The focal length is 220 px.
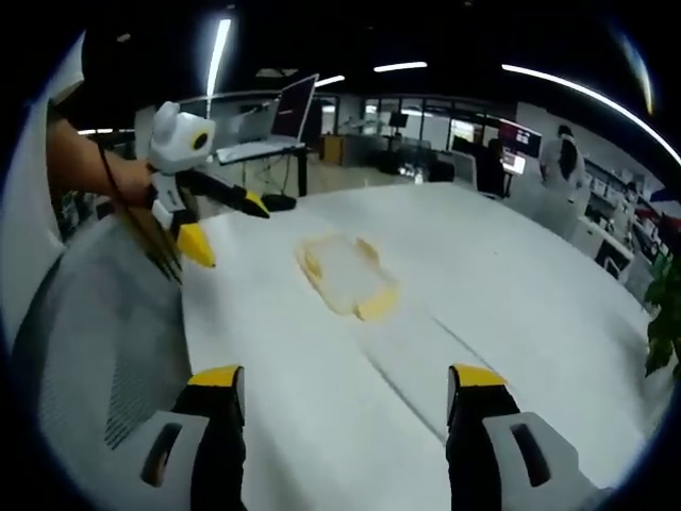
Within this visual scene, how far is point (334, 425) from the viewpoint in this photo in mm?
160

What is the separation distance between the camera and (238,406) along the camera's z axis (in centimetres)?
7.2

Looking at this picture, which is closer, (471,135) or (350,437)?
(350,437)

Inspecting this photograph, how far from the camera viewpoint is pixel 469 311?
0.29m

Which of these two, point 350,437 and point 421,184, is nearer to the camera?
point 350,437

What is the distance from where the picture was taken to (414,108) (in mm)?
3923

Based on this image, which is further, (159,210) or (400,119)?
(400,119)

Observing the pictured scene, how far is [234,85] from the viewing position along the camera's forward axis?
359.4 centimetres

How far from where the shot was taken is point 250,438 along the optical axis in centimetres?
13.9

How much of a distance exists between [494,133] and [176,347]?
4916mm

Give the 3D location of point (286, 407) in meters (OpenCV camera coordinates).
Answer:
(-0.052, 0.134, 0.172)

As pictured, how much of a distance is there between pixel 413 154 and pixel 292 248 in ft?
15.03

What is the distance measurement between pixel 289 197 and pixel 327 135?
4.60 metres

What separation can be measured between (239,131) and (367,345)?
5.29m

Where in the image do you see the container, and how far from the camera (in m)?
(346, 274), 0.345 m

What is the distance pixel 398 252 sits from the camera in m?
0.41

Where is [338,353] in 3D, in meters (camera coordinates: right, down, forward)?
(-0.005, 0.099, 0.228)

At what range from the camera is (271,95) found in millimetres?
3982
